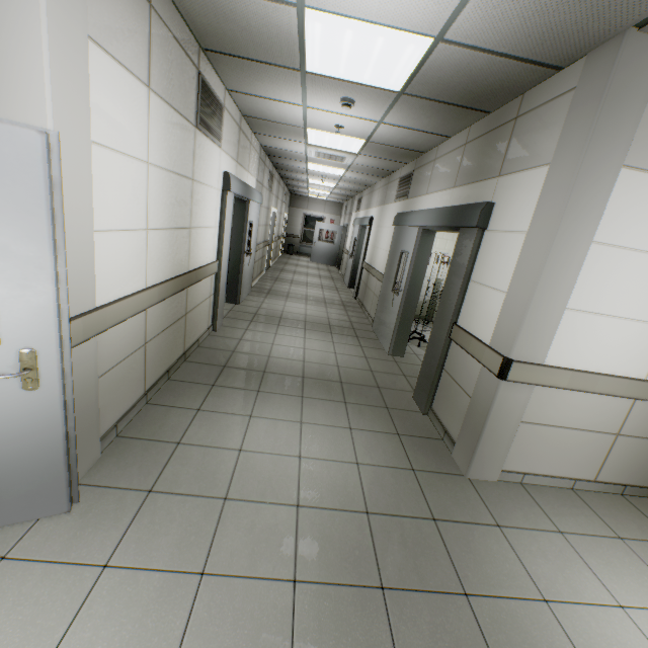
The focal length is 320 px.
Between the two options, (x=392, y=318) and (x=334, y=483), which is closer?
(x=334, y=483)

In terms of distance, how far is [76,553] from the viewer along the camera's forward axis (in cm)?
174

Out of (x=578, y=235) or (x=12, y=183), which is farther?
(x=578, y=235)

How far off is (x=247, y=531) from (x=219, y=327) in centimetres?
374

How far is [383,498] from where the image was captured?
2.47 metres

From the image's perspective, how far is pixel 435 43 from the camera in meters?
2.40

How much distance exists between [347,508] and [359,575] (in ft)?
1.51

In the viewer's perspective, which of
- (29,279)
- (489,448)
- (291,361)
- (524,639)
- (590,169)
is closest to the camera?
(29,279)

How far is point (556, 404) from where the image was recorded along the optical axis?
2.71 m

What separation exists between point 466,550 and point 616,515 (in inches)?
63.4

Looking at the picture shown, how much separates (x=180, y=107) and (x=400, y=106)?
232 cm

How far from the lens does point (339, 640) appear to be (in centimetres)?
157

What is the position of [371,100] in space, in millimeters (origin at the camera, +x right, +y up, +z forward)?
(524, 2487, 3609)

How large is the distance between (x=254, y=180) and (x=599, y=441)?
6.99m

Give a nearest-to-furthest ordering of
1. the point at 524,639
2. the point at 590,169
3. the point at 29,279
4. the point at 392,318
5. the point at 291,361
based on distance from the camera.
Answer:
1. the point at 29,279
2. the point at 524,639
3. the point at 590,169
4. the point at 291,361
5. the point at 392,318

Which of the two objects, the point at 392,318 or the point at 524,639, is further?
the point at 392,318

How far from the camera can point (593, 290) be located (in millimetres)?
2426

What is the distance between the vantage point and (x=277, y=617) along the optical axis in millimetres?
1617

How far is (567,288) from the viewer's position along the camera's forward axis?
2.38 metres

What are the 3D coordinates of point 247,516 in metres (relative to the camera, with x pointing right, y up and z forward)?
(-0.50, -1.26, 2.12)

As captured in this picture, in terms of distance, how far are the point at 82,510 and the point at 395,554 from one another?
1946mm

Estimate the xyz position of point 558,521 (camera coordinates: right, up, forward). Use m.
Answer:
(1.84, -1.56, 2.55)

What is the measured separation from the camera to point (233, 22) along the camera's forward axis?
2.59m
